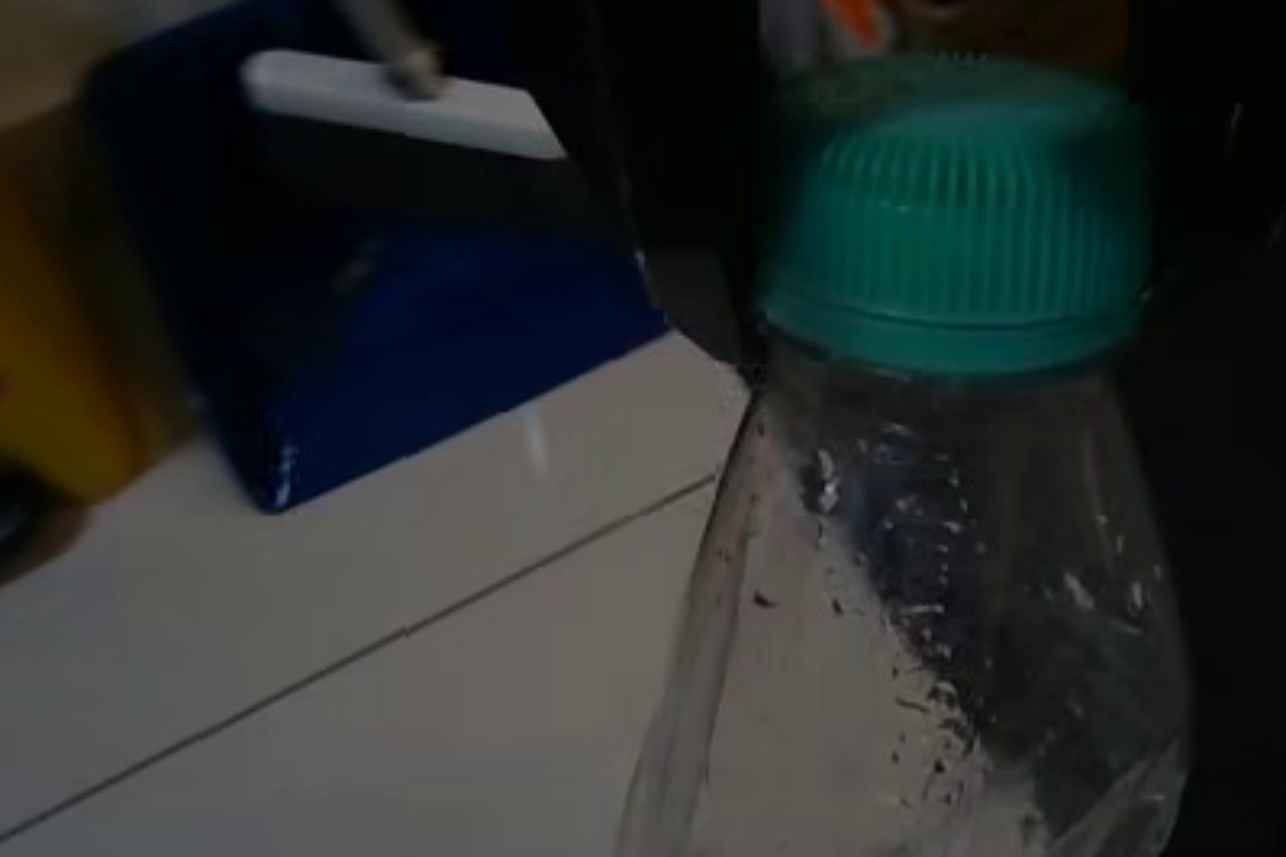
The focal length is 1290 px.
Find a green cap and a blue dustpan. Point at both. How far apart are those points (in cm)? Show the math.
Green cap: at (958, 204), depth ≈ 8.0 cm
Blue dustpan: at (369, 272), depth ≈ 77.6 cm
Offset across the image ≈ 30.4 cm
Depth offset = 77.6 - 8.0 = 69.6 cm
Total distance = √(offset across the image² + depth offset²) = √(30.4² + 69.6²) = 75.9 cm
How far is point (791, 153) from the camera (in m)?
0.09
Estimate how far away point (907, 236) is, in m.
0.08
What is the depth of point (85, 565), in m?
0.68
